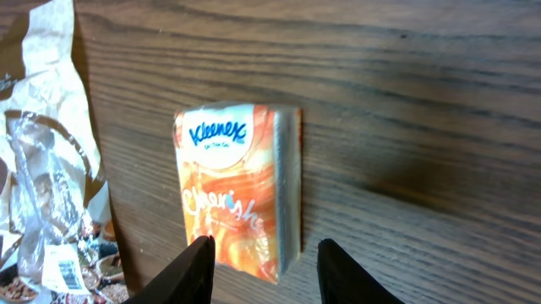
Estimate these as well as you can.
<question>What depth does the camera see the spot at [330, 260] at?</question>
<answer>7.7 cm</answer>
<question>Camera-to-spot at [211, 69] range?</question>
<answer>13.9 cm</answer>
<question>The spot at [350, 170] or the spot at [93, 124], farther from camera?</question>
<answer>The spot at [93, 124]</answer>
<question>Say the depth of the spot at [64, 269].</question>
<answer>19.1 cm</answer>
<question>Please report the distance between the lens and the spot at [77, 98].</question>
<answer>18.2 cm</answer>
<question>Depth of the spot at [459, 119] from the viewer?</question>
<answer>9.7 cm</answer>
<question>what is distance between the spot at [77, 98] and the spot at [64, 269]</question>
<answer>12.0 cm</answer>
